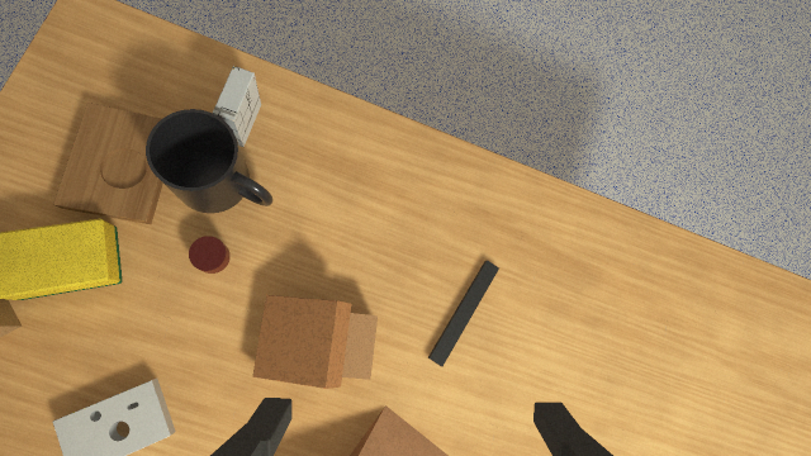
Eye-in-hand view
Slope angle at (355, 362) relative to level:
0°
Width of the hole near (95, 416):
0.9 cm
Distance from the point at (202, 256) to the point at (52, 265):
12.2 cm
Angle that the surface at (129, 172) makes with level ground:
0°
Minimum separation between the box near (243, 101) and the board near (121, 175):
4.8 cm
